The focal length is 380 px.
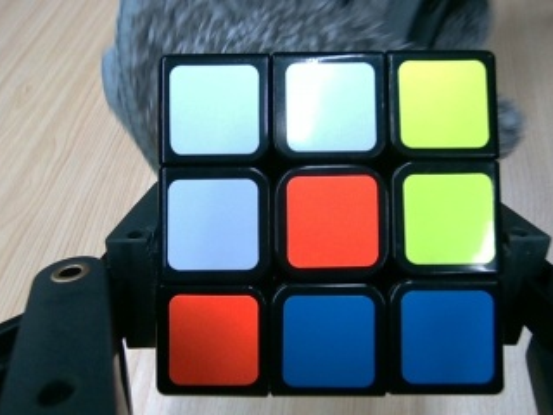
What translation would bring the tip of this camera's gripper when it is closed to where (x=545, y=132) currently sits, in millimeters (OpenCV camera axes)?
(134, -47, 87)

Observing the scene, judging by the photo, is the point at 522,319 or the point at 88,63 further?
the point at 88,63

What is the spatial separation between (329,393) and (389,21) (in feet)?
0.31

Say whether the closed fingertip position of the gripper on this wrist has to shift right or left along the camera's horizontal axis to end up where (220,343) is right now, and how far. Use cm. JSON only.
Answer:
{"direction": "left", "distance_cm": 2.3}

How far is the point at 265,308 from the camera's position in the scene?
6.9 centimetres

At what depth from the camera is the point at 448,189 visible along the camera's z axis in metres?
0.07

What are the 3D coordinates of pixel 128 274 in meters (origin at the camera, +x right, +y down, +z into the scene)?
(-0.029, 0.013, 0.074)

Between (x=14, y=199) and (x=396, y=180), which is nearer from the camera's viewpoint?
(x=396, y=180)

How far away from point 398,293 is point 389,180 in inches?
0.81

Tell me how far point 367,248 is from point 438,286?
1.4 centimetres

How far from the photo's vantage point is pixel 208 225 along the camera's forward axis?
0.230 ft

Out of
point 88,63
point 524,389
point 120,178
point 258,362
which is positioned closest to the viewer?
point 258,362

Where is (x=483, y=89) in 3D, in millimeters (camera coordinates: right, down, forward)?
(38, -22, 68)

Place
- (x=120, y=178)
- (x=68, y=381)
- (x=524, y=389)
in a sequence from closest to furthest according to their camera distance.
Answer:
(x=68, y=381)
(x=524, y=389)
(x=120, y=178)

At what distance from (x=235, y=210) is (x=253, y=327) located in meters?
0.02

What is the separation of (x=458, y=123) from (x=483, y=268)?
0.03 meters

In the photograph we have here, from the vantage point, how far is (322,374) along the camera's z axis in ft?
0.22

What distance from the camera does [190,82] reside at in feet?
0.23

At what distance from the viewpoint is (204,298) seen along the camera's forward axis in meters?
0.07

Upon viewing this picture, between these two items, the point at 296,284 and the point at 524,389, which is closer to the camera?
the point at 296,284

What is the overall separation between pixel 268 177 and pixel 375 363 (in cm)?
4.0

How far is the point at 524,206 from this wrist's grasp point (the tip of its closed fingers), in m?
0.13

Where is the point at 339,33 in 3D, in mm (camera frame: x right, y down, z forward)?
(18, -48, 103)

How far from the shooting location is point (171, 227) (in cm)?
7.0

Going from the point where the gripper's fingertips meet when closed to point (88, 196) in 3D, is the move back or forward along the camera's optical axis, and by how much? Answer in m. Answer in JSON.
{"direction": "forward", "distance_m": 0.140}

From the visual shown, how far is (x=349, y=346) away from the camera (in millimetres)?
68

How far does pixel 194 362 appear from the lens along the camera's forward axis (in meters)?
0.07
